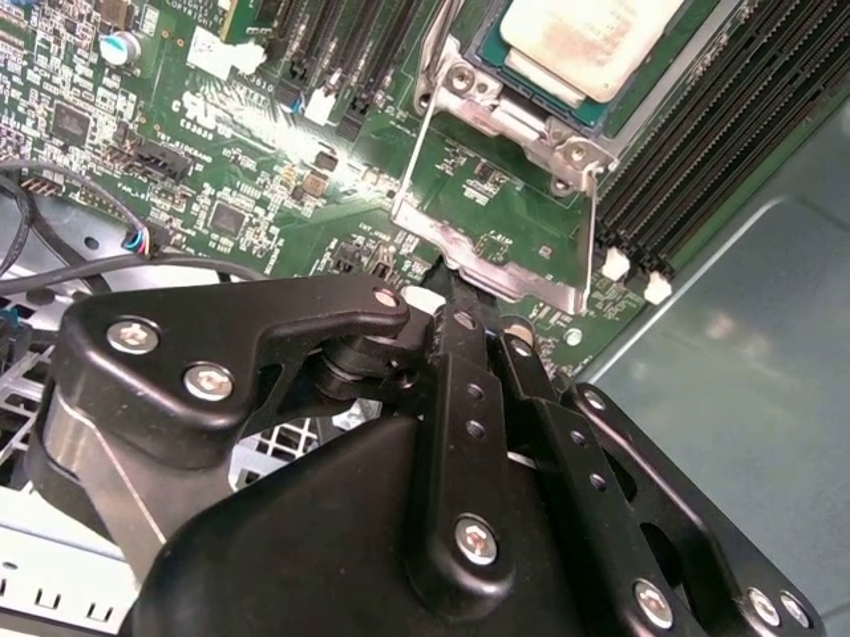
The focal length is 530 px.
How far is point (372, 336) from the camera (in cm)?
10.9
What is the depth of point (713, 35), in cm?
15.9
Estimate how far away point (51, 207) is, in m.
0.207
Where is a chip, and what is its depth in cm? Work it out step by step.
Location: (72, 125)
Opposite edges: (65, 141), (75, 110)
Apparent size = √((75 − 65)² + (141 − 110)²) = 33 px
True size ≈ 1.2 cm
Distance from the camera = focal length × true size ÷ apparent size = 530 × 1.2 ÷ 33 = 19.3 cm
